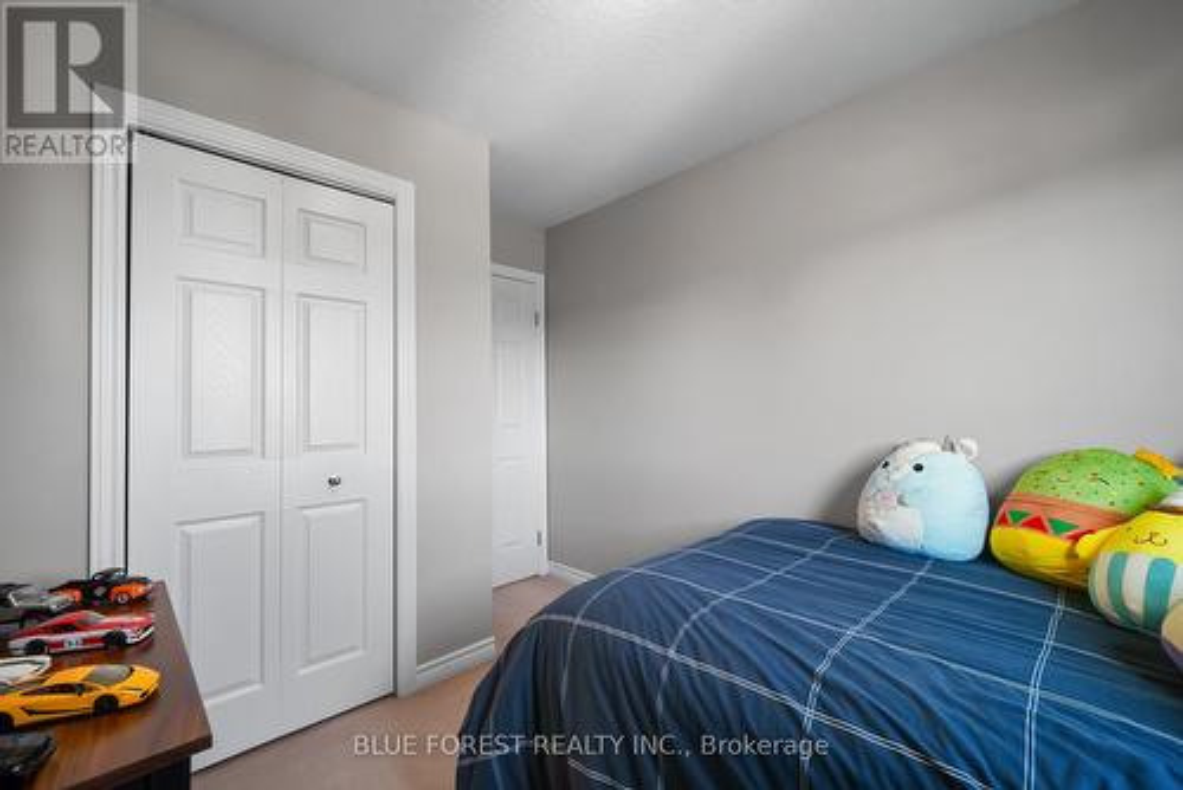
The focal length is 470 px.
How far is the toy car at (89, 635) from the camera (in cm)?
84.8
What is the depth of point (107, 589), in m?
1.07
